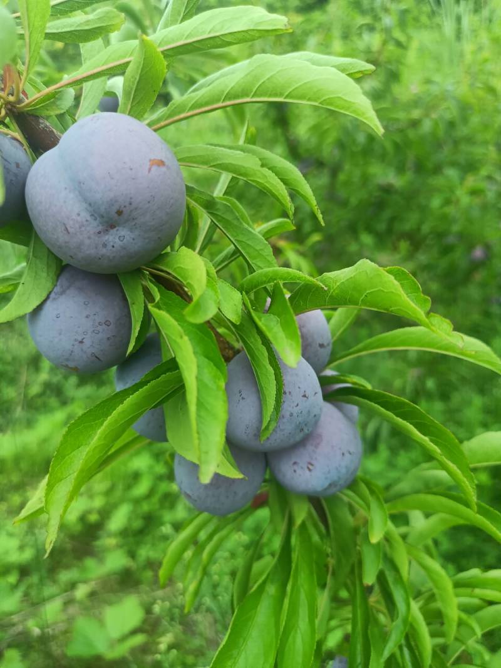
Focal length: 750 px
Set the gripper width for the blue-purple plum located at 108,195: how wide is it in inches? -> 2.0 in
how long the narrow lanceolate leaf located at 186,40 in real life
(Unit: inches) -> 3.3 in
